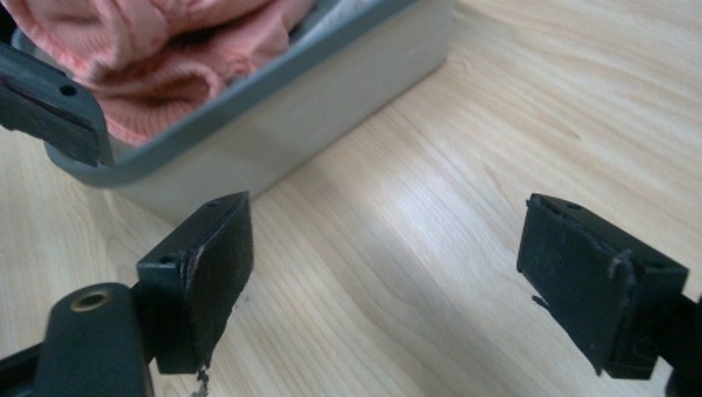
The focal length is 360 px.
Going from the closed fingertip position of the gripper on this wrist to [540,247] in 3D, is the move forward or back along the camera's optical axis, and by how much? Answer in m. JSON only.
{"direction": "back", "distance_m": 0.021}

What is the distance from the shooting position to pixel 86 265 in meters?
0.24

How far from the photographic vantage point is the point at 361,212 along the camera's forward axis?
22.7cm

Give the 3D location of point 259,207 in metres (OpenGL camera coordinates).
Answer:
(-0.061, -0.006, -0.242)

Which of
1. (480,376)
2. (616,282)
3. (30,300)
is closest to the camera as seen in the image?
(616,282)

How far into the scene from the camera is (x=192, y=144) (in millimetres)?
175

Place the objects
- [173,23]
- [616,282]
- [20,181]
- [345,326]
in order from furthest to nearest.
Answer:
1. [20,181]
2. [173,23]
3. [345,326]
4. [616,282]

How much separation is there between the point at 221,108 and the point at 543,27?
25.8 centimetres

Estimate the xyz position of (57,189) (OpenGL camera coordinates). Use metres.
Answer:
(-0.231, 0.008, -0.282)

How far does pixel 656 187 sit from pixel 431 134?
132 millimetres

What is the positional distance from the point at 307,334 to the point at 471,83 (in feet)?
0.68

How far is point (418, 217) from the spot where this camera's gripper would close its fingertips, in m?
0.11

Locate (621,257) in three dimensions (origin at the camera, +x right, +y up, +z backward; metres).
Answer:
(0.052, -0.011, -0.068)

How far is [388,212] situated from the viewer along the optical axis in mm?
224

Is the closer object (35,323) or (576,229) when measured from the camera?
(576,229)

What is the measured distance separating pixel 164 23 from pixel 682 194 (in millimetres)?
310

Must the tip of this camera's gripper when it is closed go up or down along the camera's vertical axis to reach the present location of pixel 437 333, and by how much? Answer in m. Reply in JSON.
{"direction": "down", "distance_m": 0.061}

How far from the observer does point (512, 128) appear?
0.785ft

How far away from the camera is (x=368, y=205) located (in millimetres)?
228

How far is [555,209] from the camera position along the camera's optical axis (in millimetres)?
88

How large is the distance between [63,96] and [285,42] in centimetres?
18.2

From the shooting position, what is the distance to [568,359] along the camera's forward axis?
0.554 feet

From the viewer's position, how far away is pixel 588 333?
0.08 m

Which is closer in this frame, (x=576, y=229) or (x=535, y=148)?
(x=576, y=229)

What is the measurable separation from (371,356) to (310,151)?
13.5cm

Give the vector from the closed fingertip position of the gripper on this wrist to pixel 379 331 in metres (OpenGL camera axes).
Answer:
(0.007, -0.062, -0.078)

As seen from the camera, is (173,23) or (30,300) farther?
(30,300)
